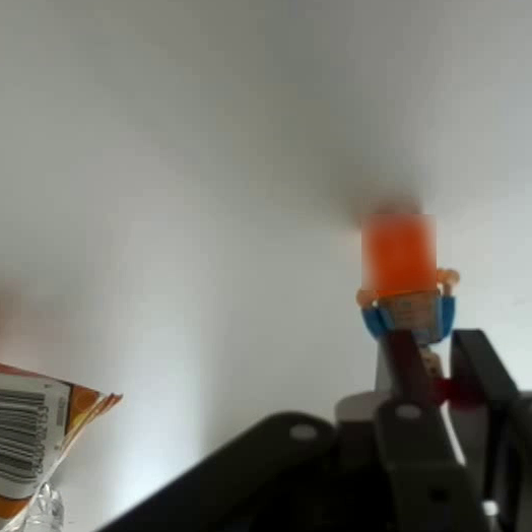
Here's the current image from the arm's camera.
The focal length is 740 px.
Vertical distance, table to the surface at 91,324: 0.0 inches.
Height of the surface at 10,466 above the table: 1.7 inches.
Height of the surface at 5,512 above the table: 2.0 inches.
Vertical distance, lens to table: 4.1 inches.
